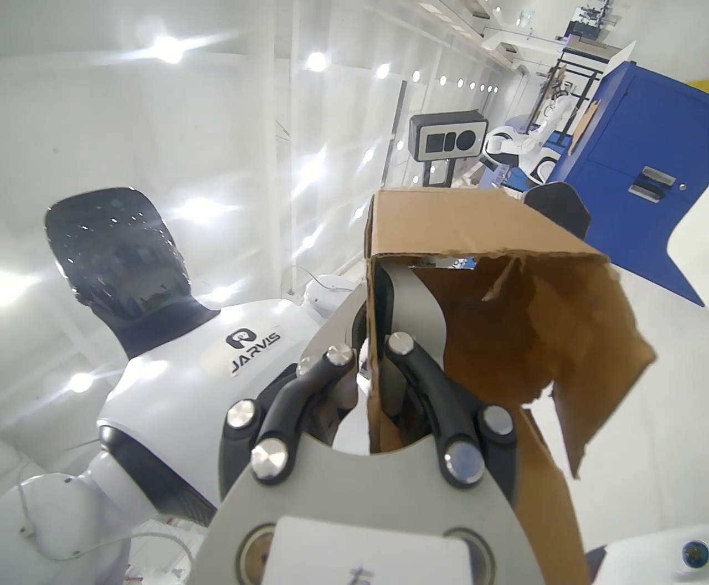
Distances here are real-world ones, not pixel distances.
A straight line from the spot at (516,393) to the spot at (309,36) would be 4.628 m long.
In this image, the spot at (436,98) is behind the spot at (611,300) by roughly 5.716 m.
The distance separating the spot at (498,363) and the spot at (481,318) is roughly 0.033 m.
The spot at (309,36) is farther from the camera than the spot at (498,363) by 3.175 m.
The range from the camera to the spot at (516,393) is 0.155 m.
